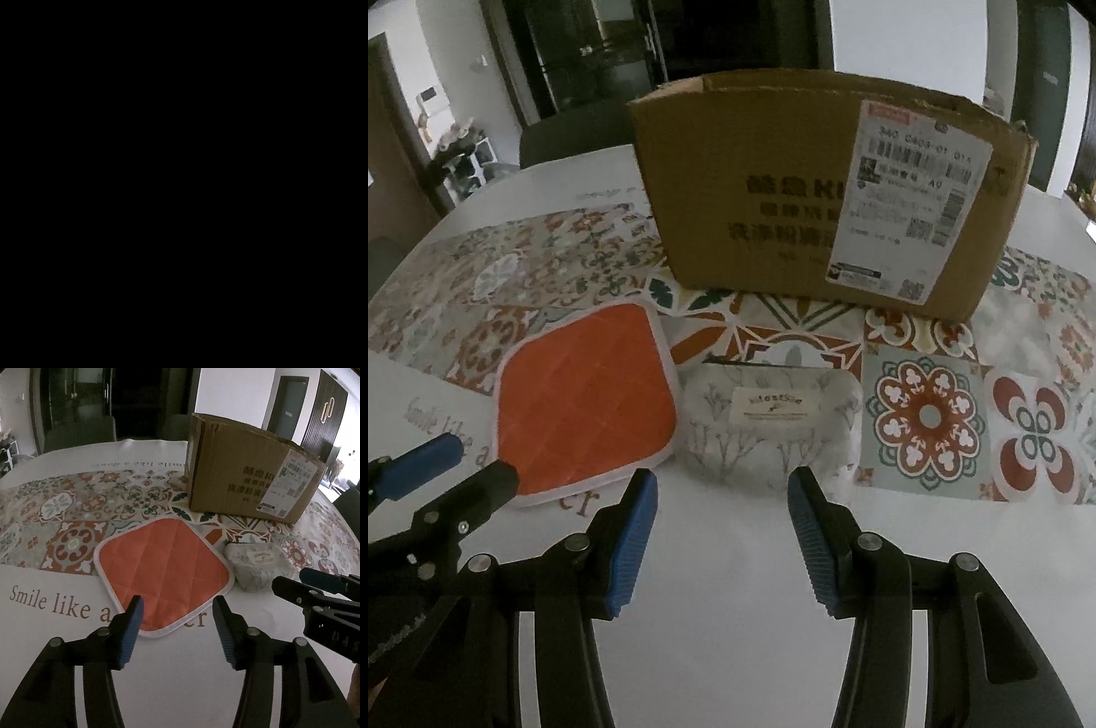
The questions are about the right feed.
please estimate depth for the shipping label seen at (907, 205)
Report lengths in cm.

16.3 centimetres

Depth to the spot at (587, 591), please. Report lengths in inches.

2.3 inches

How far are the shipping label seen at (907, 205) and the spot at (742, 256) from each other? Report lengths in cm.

11.5 centimetres

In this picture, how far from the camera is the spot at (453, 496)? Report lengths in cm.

8.9 centimetres

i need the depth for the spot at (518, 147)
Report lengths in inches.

54.6 inches

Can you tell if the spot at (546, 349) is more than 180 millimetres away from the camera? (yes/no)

yes

